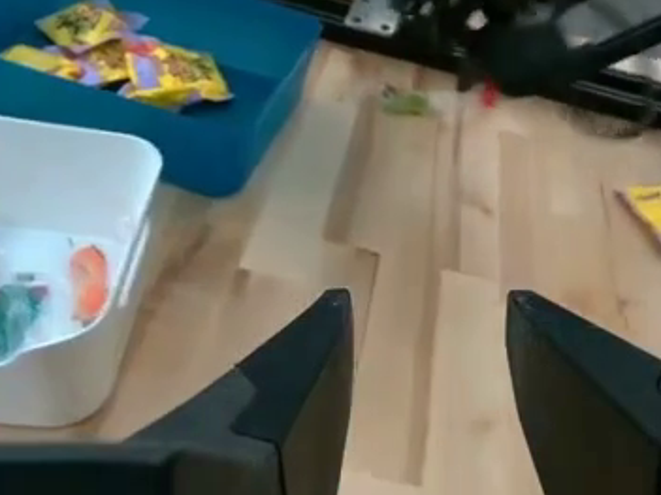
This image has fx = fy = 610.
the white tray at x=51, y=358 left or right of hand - Left
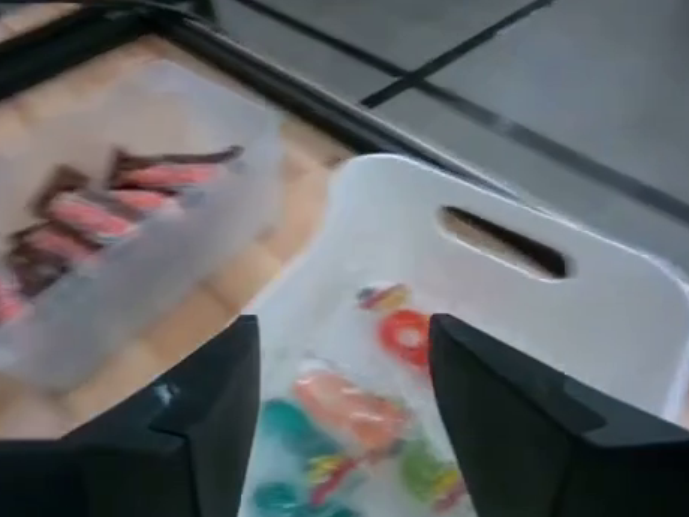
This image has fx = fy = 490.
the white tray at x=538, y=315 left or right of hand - Right
